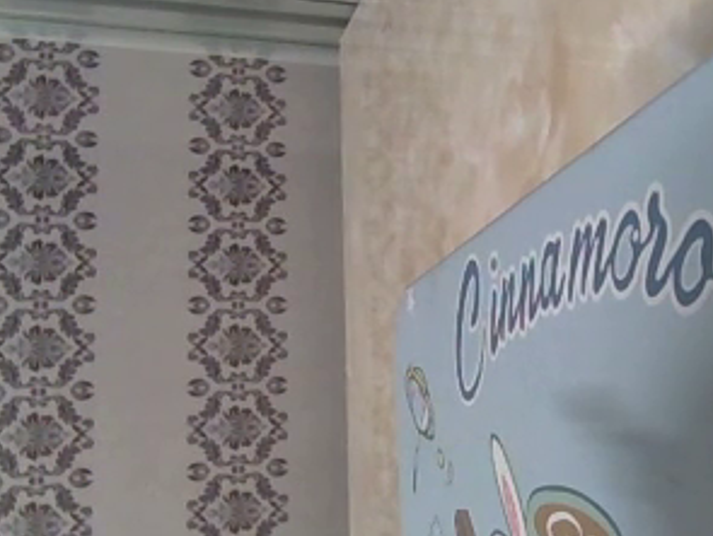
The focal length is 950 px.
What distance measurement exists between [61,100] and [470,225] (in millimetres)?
419

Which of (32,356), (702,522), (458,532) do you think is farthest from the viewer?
(32,356)

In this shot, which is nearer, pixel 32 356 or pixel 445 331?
pixel 445 331

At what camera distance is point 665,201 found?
10.3 cm

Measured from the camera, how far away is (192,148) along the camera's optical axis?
730 millimetres

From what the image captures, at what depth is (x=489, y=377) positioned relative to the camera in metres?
0.154

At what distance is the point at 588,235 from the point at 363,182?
0.496 meters

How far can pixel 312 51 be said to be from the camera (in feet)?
2.461

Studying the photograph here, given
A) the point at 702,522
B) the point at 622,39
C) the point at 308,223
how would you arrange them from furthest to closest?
the point at 308,223, the point at 622,39, the point at 702,522

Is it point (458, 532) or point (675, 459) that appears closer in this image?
point (675, 459)

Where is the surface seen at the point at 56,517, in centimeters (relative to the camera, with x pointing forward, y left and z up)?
(68.0, 20.0, -17.0)

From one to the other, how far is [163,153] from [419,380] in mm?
566

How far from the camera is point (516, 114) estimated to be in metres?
0.345

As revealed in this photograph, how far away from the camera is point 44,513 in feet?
2.230

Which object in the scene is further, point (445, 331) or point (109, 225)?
point (109, 225)

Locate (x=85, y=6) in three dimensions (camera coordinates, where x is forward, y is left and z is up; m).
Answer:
(0.709, 0.187, 0.185)

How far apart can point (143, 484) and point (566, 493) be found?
1.994 feet

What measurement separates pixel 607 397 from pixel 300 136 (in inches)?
25.41

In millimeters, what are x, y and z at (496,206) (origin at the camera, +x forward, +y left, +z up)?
(365, -55, 24)

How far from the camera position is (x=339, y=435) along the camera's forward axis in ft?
2.356

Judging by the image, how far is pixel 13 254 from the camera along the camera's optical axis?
69.8 cm

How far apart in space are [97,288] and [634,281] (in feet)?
2.075

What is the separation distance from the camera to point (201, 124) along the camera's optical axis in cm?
73.4
